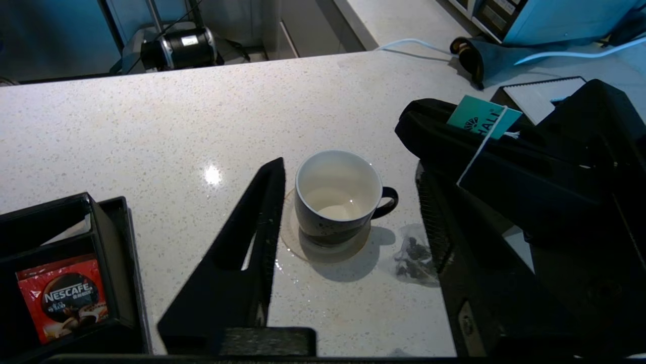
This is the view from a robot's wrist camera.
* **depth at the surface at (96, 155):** 43.5 cm.
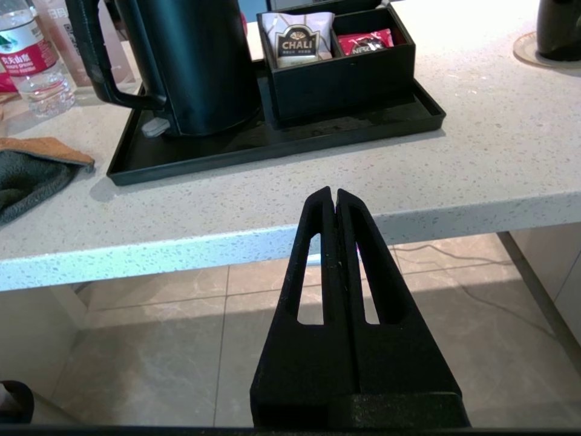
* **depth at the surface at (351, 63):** 45.0 cm.
